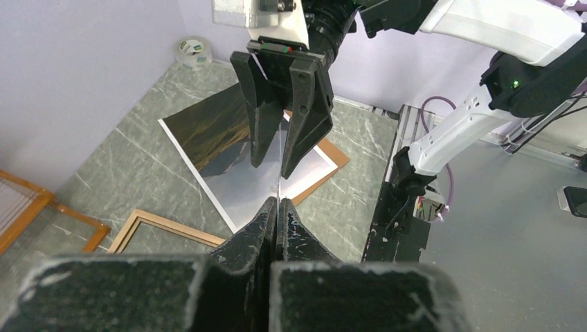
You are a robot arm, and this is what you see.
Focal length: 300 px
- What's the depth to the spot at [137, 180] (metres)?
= 0.715
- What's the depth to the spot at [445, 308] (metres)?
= 0.031
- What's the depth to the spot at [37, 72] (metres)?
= 0.571
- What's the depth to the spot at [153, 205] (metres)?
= 0.685
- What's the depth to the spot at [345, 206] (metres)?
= 0.703
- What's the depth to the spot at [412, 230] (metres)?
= 0.675
